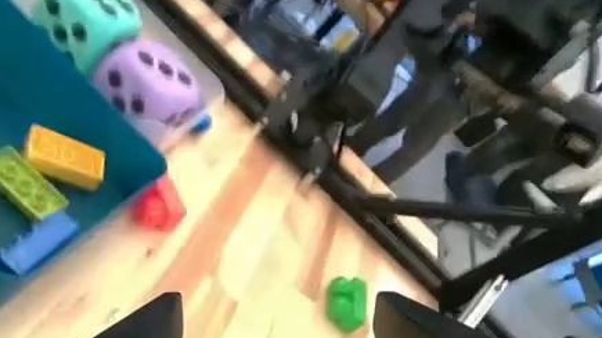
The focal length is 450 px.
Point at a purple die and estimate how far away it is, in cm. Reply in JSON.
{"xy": [141, 78], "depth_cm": 41.5}
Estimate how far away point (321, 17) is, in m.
3.058
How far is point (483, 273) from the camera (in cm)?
68.9
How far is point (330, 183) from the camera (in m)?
0.687
